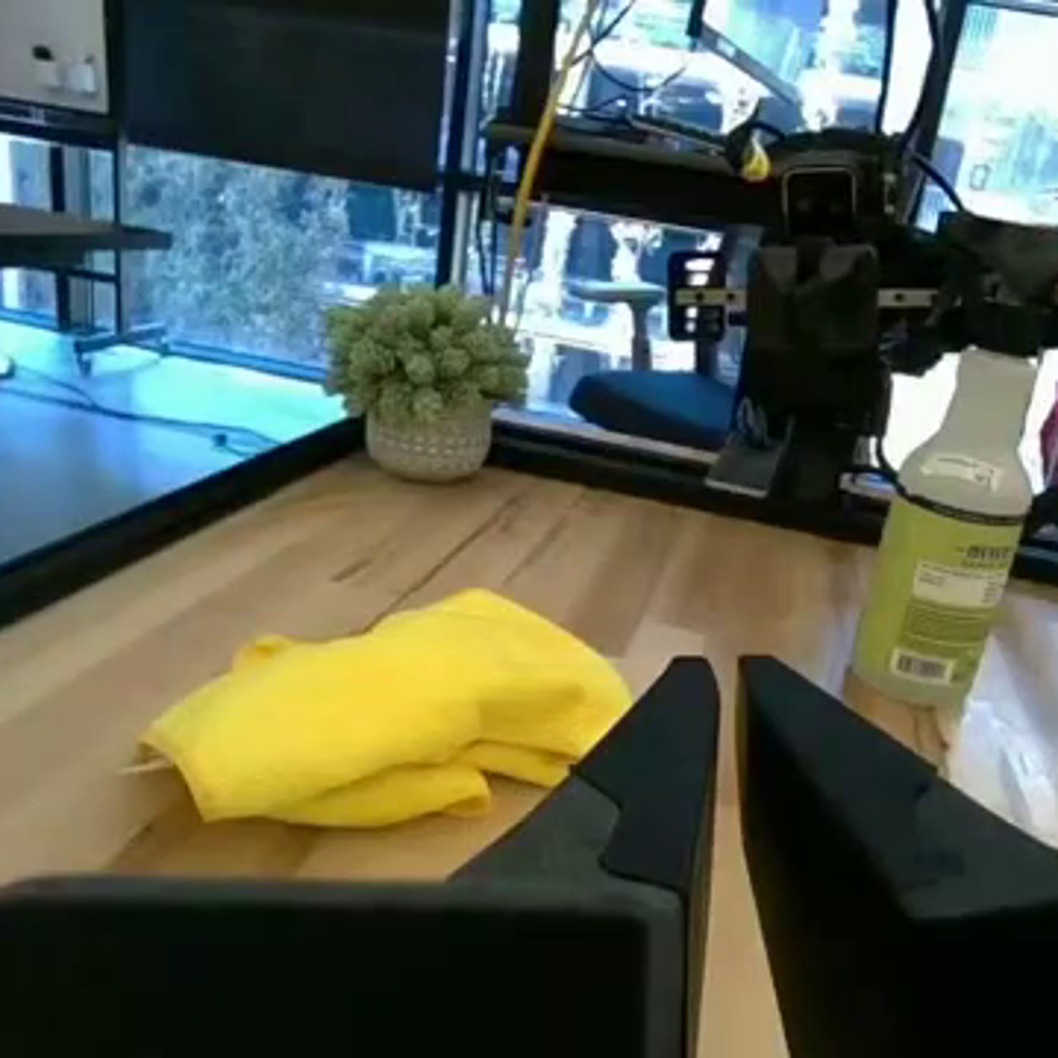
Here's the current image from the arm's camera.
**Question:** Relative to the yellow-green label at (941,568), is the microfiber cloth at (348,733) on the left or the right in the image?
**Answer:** left

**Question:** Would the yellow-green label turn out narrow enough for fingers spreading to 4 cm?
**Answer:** no

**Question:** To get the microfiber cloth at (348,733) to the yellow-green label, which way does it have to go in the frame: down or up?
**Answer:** up

